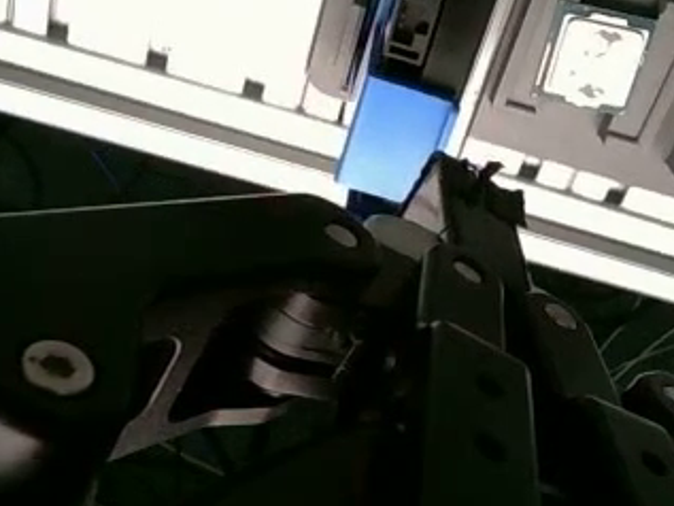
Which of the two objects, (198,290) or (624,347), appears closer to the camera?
(198,290)

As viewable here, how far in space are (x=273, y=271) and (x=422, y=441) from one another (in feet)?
0.106

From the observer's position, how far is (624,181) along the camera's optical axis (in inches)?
13.61

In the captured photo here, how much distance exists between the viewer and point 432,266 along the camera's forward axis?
0.119 m

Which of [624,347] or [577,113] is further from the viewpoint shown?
[624,347]

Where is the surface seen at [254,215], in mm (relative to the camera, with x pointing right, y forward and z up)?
(-11, 111, 5)

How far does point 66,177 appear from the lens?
1.282 m

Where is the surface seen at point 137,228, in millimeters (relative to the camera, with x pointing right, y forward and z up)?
(-23, 97, 3)

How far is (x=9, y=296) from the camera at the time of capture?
0.260 feet

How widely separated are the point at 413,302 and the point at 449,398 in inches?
1.07

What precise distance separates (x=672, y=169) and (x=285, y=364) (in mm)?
264

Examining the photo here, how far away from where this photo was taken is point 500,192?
155mm

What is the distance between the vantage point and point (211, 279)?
9.7 centimetres

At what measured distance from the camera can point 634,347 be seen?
1384 millimetres

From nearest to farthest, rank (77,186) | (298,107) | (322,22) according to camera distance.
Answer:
(322,22)
(298,107)
(77,186)

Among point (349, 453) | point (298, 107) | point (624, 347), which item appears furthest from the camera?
point (624, 347)

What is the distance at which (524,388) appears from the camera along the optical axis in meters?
0.095

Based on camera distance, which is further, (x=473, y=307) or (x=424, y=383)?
(x=473, y=307)

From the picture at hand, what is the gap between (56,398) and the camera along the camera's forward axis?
0.234ft

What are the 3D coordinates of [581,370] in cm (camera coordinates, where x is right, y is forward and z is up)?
(3.4, 11.5, -1.6)

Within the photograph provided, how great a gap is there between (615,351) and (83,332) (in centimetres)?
140.6

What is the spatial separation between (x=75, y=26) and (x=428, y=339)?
282mm

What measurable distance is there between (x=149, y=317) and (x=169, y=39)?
26.7 cm
